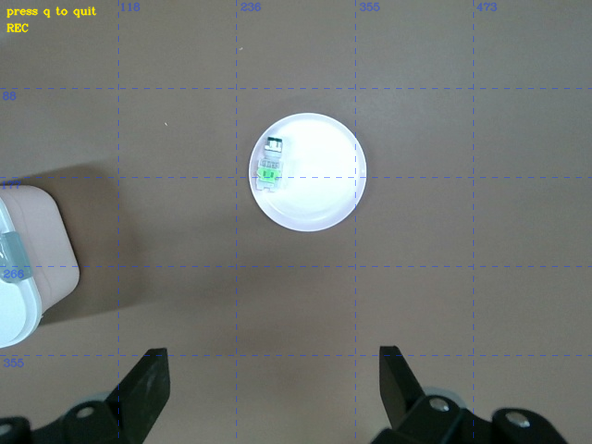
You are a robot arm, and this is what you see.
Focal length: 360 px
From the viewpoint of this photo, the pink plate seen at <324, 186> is 581 mm away.
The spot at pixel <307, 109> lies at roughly 564 mm from the camera.
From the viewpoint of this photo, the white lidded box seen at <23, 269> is 466 mm away.
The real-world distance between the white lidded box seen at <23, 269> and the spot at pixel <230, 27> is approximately 451 mm.
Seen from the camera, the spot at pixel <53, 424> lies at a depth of 105 mm.
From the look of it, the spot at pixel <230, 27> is 545 mm from the camera.
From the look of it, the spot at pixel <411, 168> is 574 mm from the camera.
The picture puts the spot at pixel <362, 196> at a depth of 584 mm.
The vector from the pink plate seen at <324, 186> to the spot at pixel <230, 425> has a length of 481 mm.
